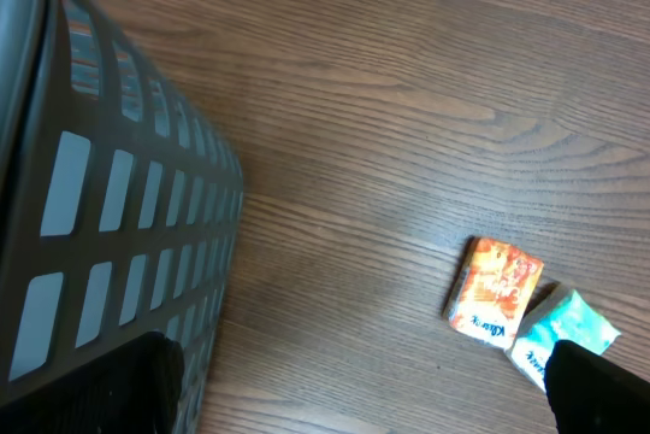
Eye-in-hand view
Pretend the robot grabs the black slotted basket at (106, 235) and brings it to the orange pack. Does the gripper carry it left or right in the frame? Answer: right
Is the orange pack wider than 1 inch in width? Answer: yes
In terms of distance from the camera, is the black slotted basket at (106, 235) closer or farther than the orange pack? Answer: closer
